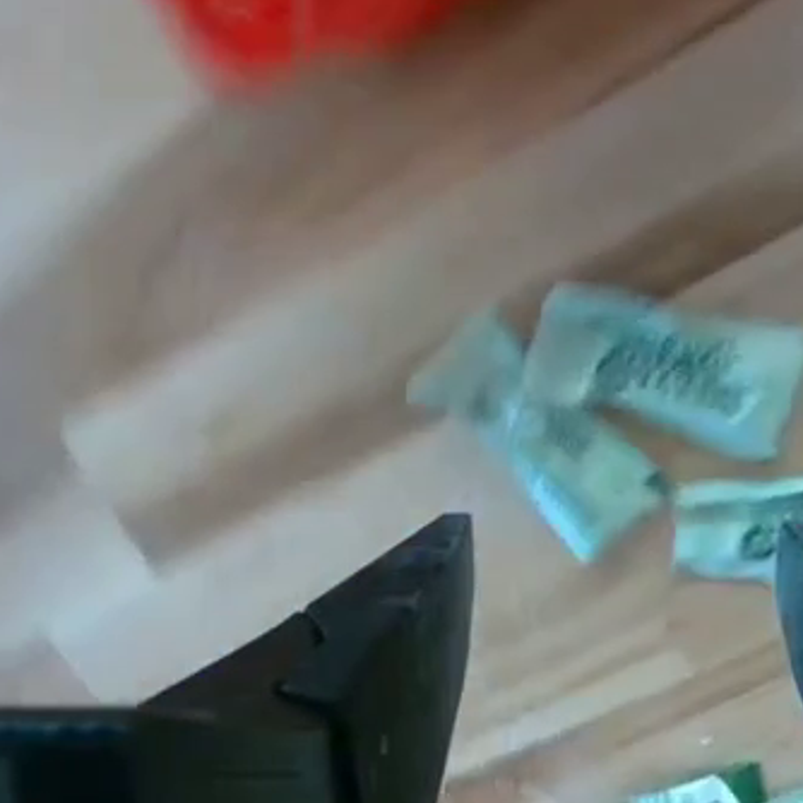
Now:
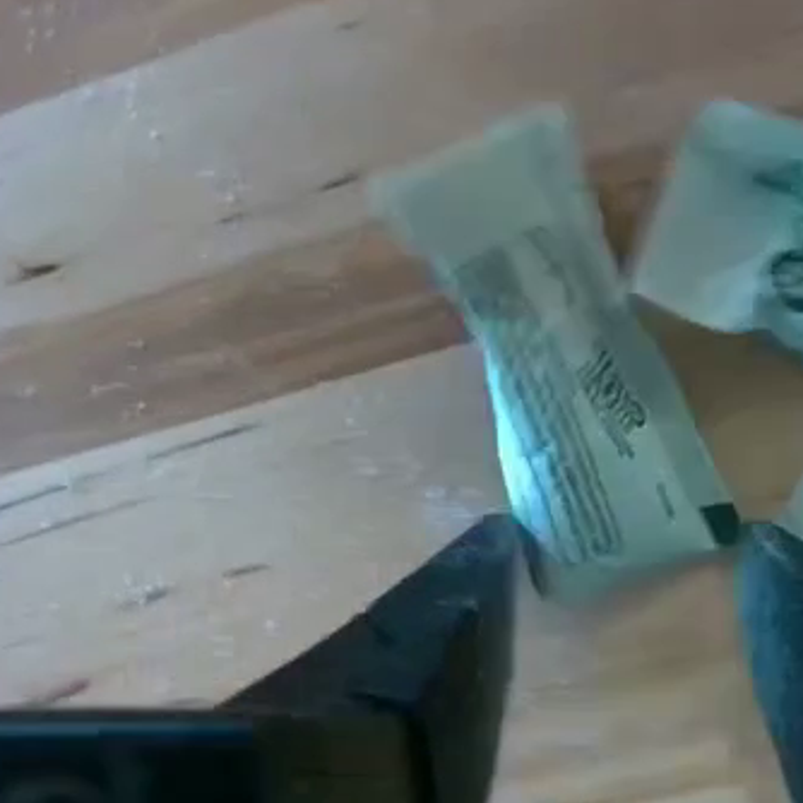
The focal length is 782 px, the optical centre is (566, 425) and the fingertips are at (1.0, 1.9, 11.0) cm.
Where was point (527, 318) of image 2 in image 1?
[502, 416]
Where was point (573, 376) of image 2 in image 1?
[537, 436]
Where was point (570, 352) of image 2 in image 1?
[529, 426]
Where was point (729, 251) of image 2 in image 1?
[576, 365]
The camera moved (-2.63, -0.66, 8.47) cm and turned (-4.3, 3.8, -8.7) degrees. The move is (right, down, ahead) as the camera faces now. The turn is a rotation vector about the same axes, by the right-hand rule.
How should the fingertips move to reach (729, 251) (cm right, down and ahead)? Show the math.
Same point in image 1: (576, 365)
Lens distortion: small
With the camera's turn undone = (576, 365) rotated by (4.3, -3.8, 8.7) degrees = (538, 304)
Shift in x = 538 − 729 = -191 px
Pixels from centre = 538 − 566 = -28 px
Depth = (focal length × move right − pixels from centre × move ahead) / shift = (782 × (-2.63) − (-28) × 8.47) / (-191) = (-2056.66 − (-237.16)) / (-191) = -1819.5 / (-191) = 9.5 cm
Right of the camera = (x − centre x) × depth / focal length = (729 − 566) × 9.5 / 782 = 2.0 cm
Down from the camera = (y − centre y) × depth / focal length = (251 − 425) × 9.5 / 782 = -2.1 cm
From the fingertips = (right, down, depth) − fingertips = (2.0, -2.1, 9.5) − (1.0, 1.9, 11.0) = (1.0, -4.0, -1.5) cm
If I closed now, would that point be between the fingertips? no
